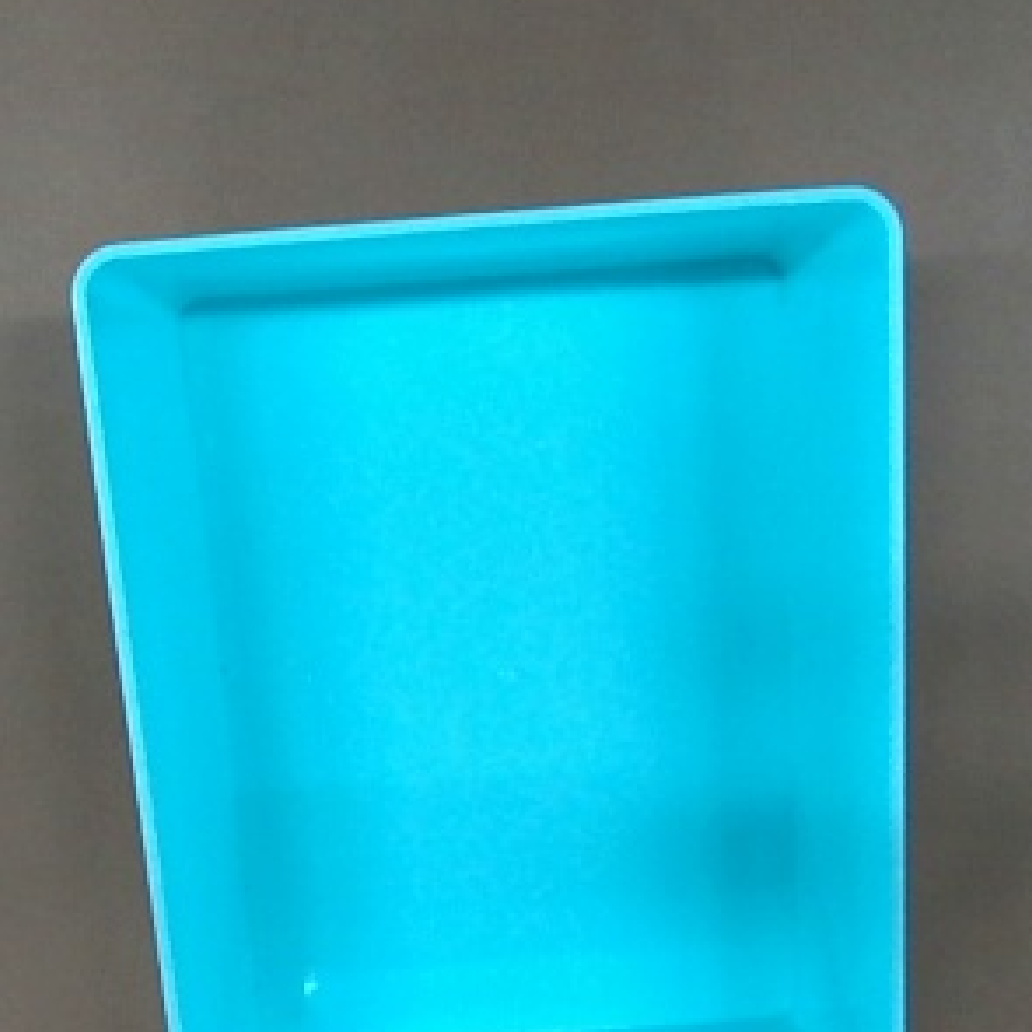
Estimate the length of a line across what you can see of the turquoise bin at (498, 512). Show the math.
Physical size ≈ 21.3 cm
Opposite edges: (132, 739), (900, 678)
Size in the image = √((900 − 132)² + (739 − 678)²) = 770 px
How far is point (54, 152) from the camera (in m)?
0.42
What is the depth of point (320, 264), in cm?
37.8
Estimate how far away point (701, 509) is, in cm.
44.2
